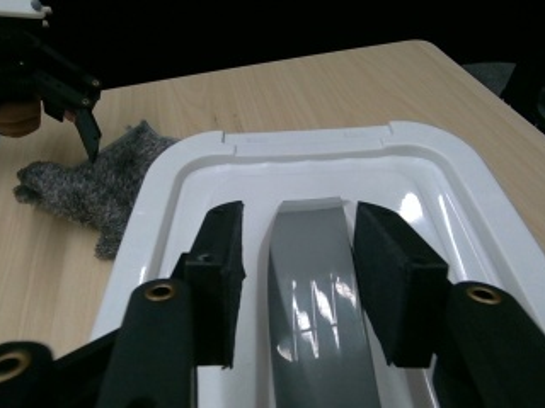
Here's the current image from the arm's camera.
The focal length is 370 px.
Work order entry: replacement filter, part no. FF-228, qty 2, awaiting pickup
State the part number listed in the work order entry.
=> The part number listed is FF-228.
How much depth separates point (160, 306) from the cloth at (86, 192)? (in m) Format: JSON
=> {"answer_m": 0.241}
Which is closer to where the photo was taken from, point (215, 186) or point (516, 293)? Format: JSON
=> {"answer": "point (516, 293)"}
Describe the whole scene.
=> Two black gripper fingers are positioned over a shiny white plastic container or lid with a grey strip down its middle, on a light wood-grain table. To the left, a fuzzy dark grey cloth-like item lies on the table, with another black gripper just above it. The background is dark.
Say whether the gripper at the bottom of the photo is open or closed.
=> The gripper is open, with a gap between its two black fingers.
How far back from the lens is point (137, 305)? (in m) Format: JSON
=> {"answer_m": 0.063}
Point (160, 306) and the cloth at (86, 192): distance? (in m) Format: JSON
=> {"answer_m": 0.278}
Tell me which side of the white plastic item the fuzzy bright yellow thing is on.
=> The fuzzy thing is dark grey, on the left.
